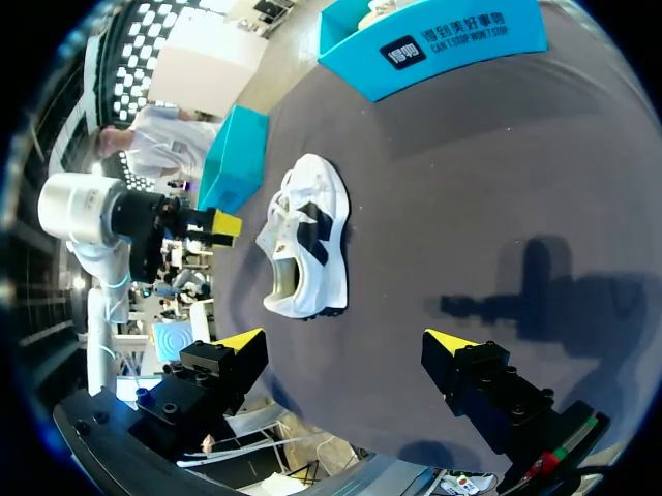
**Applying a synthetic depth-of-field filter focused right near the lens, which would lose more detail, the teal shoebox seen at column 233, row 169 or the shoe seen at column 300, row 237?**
The teal shoebox

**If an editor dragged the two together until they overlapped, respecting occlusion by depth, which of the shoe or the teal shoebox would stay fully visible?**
The shoe

